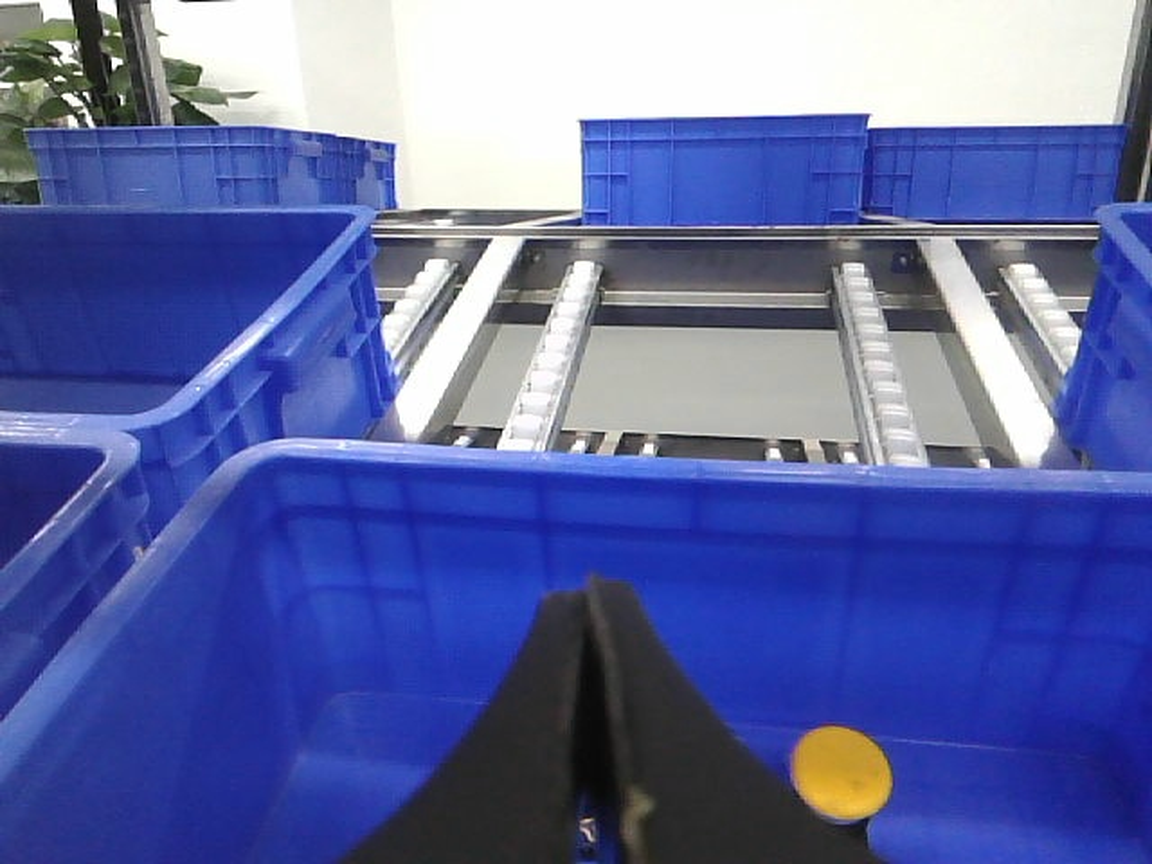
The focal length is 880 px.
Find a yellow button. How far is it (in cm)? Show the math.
Position in the image: (841, 773)
Opposite edges: (792, 774), (891, 774)
Size in pixels = 891 − 792 = 99 px
Physical size ≈ 3.8 cm
Depth = focal length × physical size / size in pixels = 880 × 3.8 / 99 = 33.8 cm
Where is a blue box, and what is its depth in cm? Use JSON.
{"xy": [74, 499], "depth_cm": 38.7}
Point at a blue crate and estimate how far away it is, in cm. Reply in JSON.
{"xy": [954, 171], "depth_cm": 164.0}
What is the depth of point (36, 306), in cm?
78.5
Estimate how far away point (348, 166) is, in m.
1.798
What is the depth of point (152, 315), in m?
0.775
